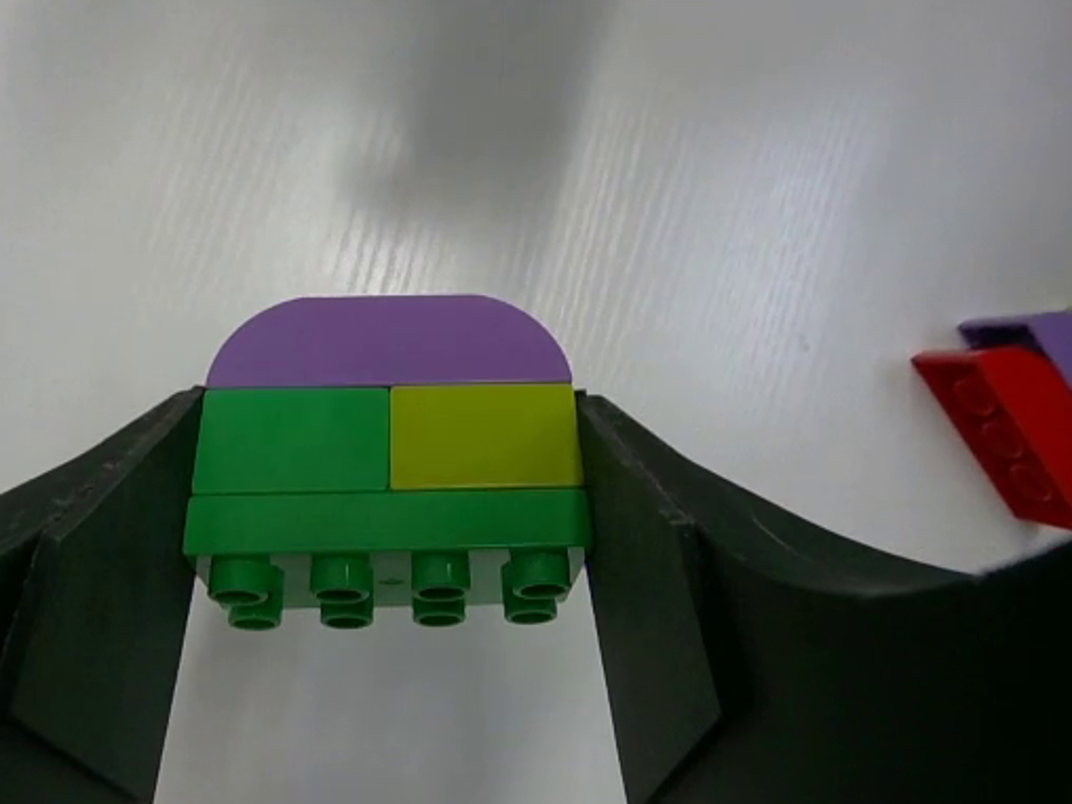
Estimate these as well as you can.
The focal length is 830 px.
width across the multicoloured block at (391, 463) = 61 millimetres.
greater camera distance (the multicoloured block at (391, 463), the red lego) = The red lego.
